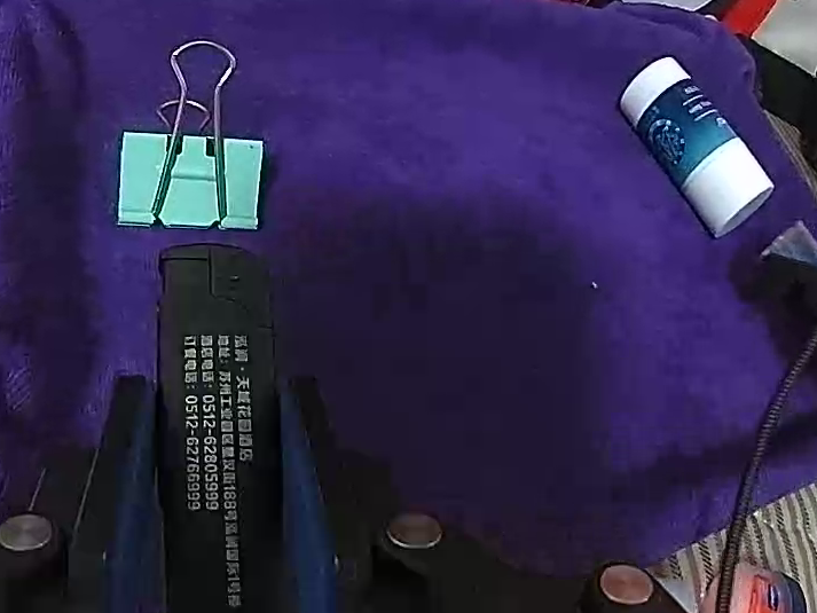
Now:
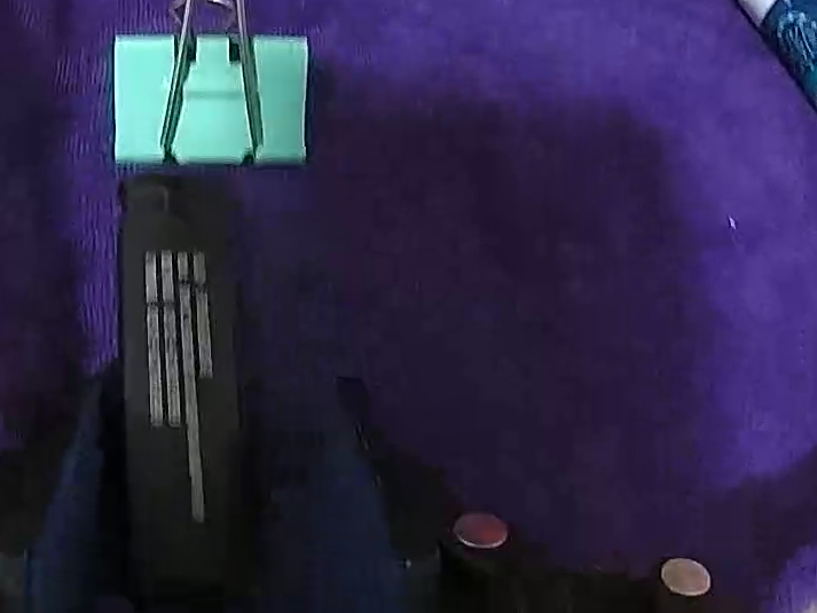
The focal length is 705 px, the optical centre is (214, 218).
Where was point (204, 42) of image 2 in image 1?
[188, 140]
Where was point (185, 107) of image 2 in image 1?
[171, 186]
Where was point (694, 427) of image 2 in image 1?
[560, 432]
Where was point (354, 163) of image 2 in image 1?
[296, 232]
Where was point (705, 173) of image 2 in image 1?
[576, 244]
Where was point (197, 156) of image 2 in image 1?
[178, 222]
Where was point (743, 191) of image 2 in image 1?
[609, 258]
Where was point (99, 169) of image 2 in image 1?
[107, 227]
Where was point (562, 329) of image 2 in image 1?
[450, 355]
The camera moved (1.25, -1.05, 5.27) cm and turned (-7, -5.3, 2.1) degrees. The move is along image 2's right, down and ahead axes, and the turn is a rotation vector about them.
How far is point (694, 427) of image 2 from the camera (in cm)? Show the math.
Match in image 1: (560, 432)
Lens distortion: too large to triangulate
Estimated depth: about 12.8 cm
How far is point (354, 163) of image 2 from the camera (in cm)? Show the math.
Match in image 1: (296, 232)
Lens distortion: small
With the camera's turn undone = (296, 232) rotated by (7, 5.3, -2.1) degrees = (363, 141)
Shift in y = 141 - 163 = -22 px
Pixels from centre = 141 - 218 = -77 px
Depth = (focal length * move down - pixels from centre * move ahead) / shift = (705 * (-1.05) - (-77) * 5.27) / (-22) = (-740.25 - (-405.79)) / (-22) = -334.46 / (-22) = 15.2 cm
